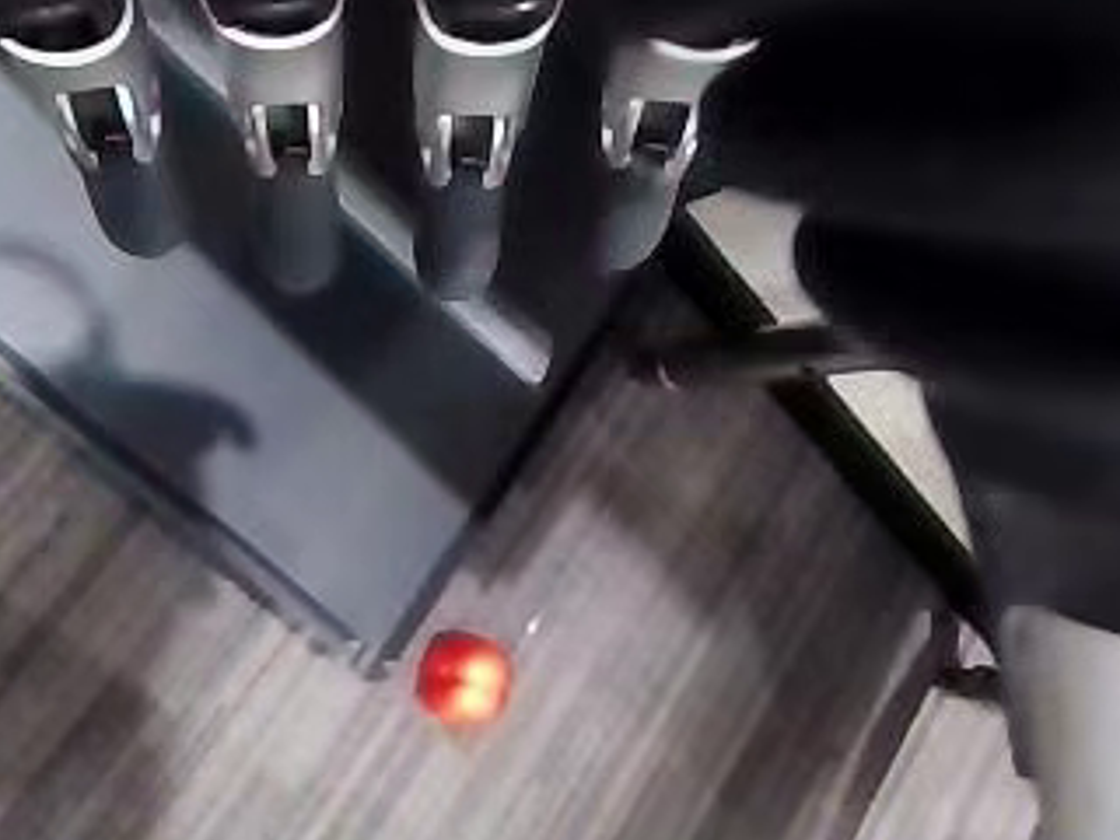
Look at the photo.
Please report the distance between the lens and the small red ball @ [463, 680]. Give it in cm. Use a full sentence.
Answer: The camera is separated from the small red ball @ [463, 680] by 65.7cm.
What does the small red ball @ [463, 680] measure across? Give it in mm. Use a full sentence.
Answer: The small red ball @ [463, 680] has a width of 61mm.
